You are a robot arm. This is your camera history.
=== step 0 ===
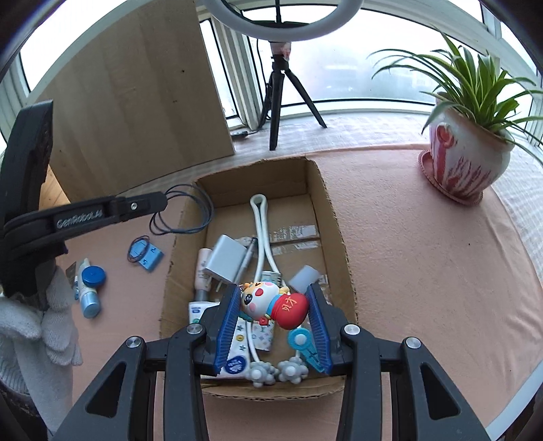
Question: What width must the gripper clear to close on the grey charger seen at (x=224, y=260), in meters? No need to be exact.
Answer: Approximately 0.04 m

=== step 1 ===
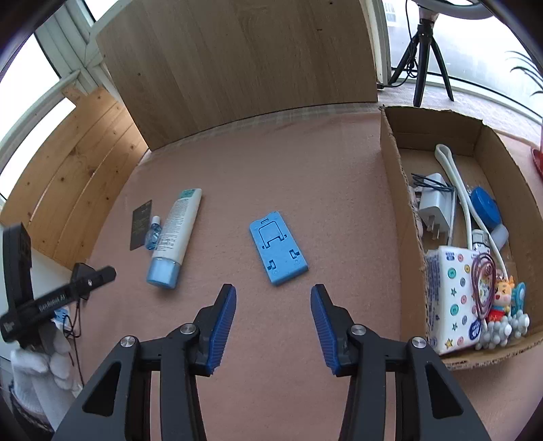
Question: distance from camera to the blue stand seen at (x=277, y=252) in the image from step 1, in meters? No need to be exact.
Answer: Approximately 0.20 m

